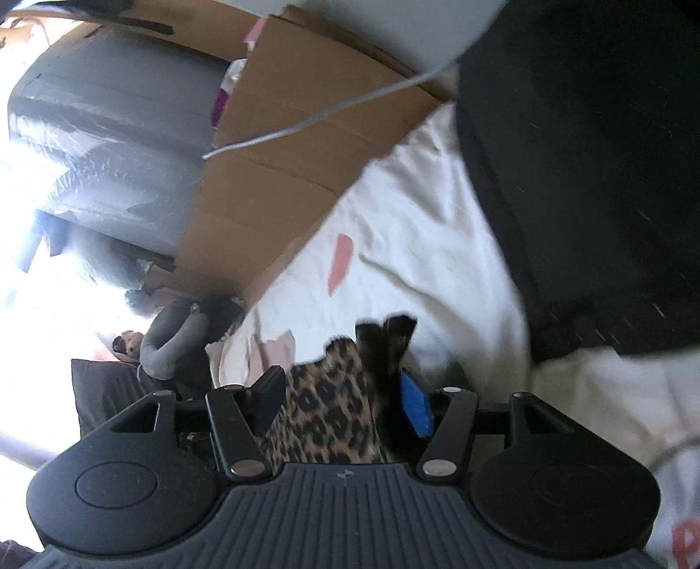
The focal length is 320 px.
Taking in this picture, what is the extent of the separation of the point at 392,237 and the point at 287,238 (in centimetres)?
34.0

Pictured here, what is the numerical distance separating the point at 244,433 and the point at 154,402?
3.0 centimetres

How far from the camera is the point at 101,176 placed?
0.525 meters

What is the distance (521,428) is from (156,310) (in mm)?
1151

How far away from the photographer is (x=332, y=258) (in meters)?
0.441

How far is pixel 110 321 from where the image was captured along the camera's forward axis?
916mm

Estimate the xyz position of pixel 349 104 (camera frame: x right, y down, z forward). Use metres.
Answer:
(0.002, -0.210, 0.319)

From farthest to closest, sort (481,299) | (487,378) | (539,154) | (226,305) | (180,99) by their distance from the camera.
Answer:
(226,305) → (180,99) → (481,299) → (487,378) → (539,154)

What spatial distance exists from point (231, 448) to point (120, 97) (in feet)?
2.401

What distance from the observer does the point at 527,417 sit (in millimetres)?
73

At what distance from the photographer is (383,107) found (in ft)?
1.077

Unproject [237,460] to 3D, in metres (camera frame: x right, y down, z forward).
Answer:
(-0.022, 0.034, 0.057)

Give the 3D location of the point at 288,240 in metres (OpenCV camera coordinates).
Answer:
(-0.116, -0.103, 0.629)

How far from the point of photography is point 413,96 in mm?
313

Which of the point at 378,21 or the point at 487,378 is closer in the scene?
the point at 487,378

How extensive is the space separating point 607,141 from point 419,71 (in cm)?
24.8

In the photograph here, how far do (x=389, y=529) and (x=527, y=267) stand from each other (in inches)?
6.57

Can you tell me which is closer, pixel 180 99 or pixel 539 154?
pixel 539 154

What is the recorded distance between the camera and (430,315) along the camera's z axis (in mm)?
248

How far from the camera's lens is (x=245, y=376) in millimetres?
608

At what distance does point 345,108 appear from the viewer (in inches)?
12.91

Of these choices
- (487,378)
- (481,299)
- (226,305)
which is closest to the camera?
(487,378)

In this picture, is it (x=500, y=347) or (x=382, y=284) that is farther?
(x=382, y=284)
